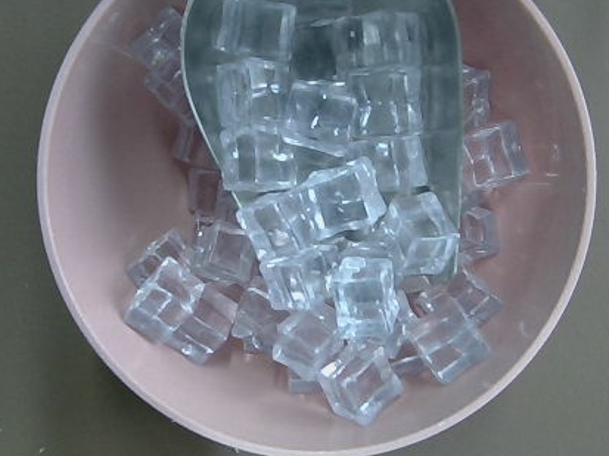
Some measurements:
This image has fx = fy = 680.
Work out how far the spot at [245, 368] is from the camera's viewpoint. 29.7cm
Work out how far the spot at [176, 402] is from the camera's viewpoint. 25.1cm
Work out how far the spot at [89, 332] is from the camera's viewpoint. 24.4cm
